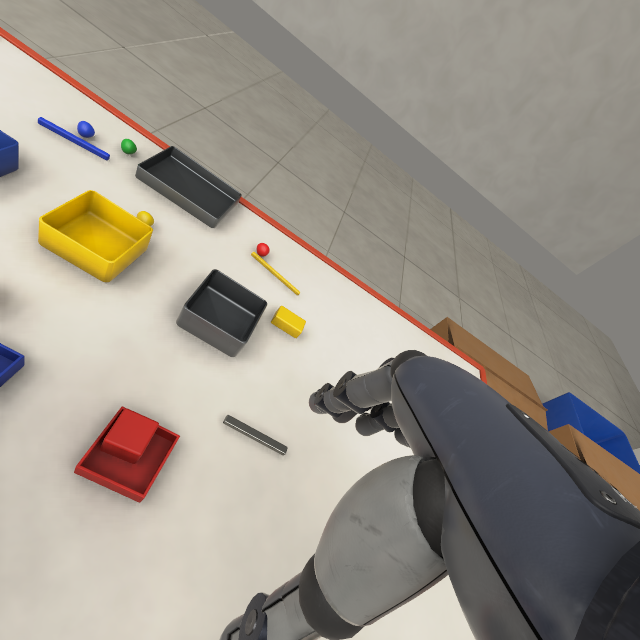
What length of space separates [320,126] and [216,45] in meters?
1.131

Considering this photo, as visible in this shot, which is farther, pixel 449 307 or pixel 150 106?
pixel 449 307

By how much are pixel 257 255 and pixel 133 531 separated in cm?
47.3

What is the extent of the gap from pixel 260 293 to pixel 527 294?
4.228 metres

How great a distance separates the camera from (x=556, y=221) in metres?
5.691

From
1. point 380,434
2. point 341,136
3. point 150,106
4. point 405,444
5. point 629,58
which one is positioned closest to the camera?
point 405,444

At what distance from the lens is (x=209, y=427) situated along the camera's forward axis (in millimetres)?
463

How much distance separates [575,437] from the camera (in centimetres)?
123.5

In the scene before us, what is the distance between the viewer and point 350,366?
67.0cm

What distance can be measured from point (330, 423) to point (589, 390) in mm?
3890

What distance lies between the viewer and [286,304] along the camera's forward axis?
670 mm

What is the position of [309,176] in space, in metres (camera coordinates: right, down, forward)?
(-0.081, -1.103, 2.783)

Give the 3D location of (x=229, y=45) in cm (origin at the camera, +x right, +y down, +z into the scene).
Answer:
(-85.3, -258.9, 341.4)

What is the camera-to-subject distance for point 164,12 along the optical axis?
3032 millimetres

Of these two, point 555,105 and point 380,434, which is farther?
point 555,105

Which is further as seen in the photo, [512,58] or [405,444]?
[512,58]

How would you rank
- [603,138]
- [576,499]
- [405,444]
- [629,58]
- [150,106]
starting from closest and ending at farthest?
[576,499]
[405,444]
[150,106]
[629,58]
[603,138]

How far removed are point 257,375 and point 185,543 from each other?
23.0 cm

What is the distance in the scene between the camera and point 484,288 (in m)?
3.465

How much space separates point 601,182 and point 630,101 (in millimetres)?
1018

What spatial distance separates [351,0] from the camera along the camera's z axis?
4546 millimetres

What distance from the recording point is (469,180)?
5590 millimetres

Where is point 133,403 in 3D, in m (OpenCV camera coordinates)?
(-0.221, 0.099, 0.430)
